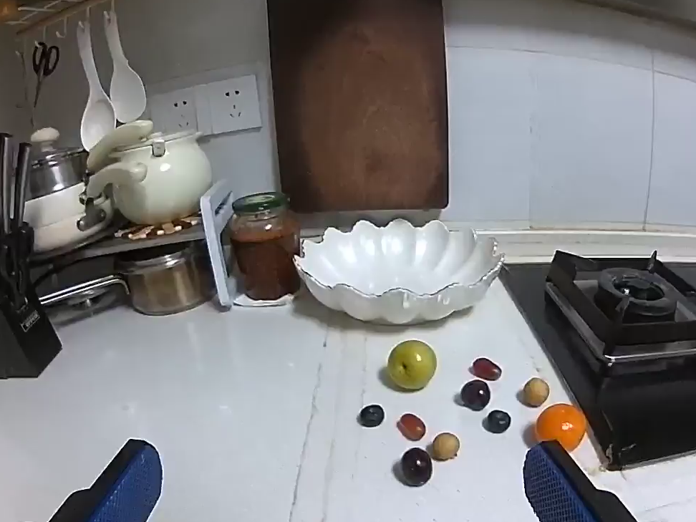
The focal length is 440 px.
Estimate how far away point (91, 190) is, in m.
0.542
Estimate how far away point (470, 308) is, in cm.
57.3
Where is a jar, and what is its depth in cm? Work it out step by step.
Pixel: (266, 230)
Opposite edges: (258, 194), (277, 298)
Size in pixels = √((277 − 258)² + (298 − 194)²) = 106 px
True size ≈ 15.2 cm
Depth = focal length × true size / size in pixels = 440 × 15.2 / 106 = 63.1 cm
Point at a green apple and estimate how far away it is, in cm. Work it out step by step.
Pixel: (412, 359)
Opposite edges: (396, 386), (425, 343)
Size in pixels = √((425 − 396)² + (386 − 343)²) = 52 px
True size ≈ 5.0 cm
Depth = focal length × true size / size in pixels = 440 × 5.0 / 52 = 42.3 cm
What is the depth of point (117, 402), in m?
0.447
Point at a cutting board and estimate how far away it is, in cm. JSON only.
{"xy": [356, 59], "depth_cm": 58.2}
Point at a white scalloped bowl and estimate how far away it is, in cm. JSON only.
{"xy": [397, 275], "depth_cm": 67.4}
